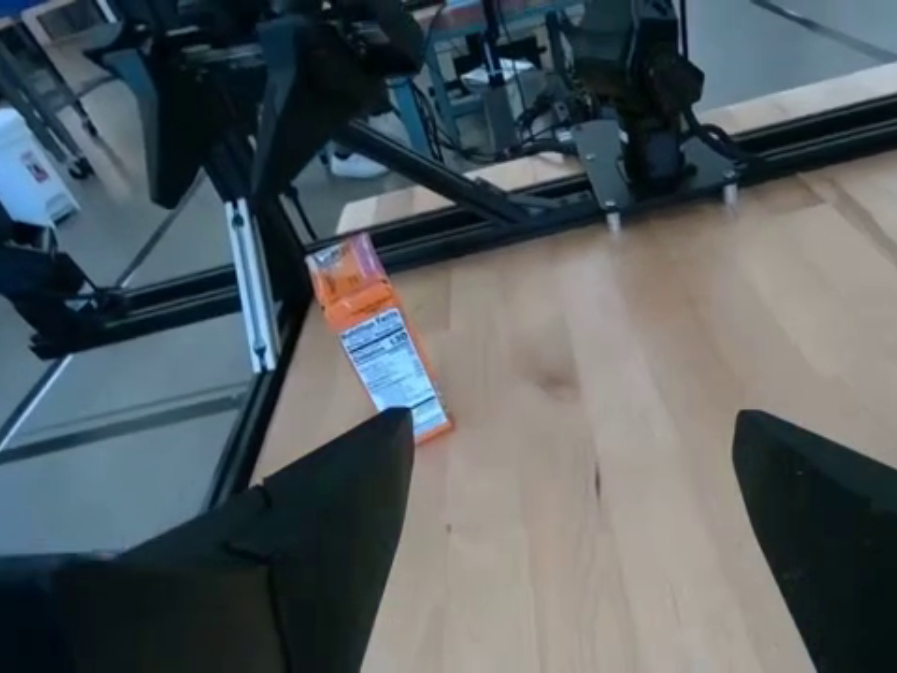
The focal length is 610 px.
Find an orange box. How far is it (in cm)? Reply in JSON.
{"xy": [352, 286], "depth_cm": 33.1}
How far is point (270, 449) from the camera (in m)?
0.437
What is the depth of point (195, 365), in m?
2.120
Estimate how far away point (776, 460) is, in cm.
9.1
